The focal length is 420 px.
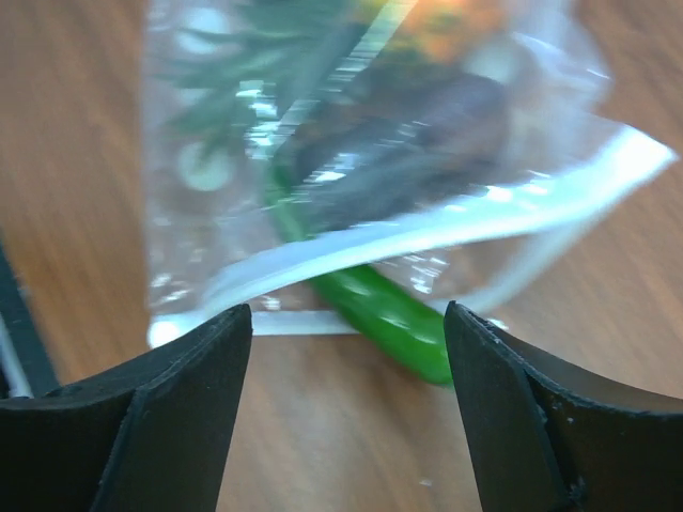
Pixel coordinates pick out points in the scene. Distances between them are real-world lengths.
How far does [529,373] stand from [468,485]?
155 millimetres

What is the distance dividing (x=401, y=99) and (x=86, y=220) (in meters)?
0.196

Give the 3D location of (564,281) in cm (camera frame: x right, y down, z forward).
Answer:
(11.5, 1.3, 21.3)

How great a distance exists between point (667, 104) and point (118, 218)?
0.310m

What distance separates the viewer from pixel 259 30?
24.9cm

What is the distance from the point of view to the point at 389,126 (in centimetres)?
23.2

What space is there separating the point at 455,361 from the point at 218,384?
7.3 cm

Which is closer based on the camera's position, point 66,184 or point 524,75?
point 524,75

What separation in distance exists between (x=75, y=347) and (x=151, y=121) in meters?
0.139

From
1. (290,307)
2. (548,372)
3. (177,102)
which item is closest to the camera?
(548,372)

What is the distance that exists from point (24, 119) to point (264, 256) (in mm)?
182

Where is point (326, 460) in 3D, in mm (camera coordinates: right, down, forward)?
(-8, 106, 216)

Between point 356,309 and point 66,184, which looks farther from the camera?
point 66,184

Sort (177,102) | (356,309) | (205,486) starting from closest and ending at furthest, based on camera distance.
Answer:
1. (205,486)
2. (356,309)
3. (177,102)

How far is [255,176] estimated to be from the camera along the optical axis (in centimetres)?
23.6

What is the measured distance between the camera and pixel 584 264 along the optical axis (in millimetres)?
213

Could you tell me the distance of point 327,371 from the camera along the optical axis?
0.222 meters

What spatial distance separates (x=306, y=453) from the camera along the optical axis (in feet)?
0.713

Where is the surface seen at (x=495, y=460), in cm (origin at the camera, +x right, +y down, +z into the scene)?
(3.7, 4.9, 9.8)

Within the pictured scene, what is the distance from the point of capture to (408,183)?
0.738 ft

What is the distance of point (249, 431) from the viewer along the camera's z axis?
0.222 meters

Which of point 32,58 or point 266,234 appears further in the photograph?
point 32,58

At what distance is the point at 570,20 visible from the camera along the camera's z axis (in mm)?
229
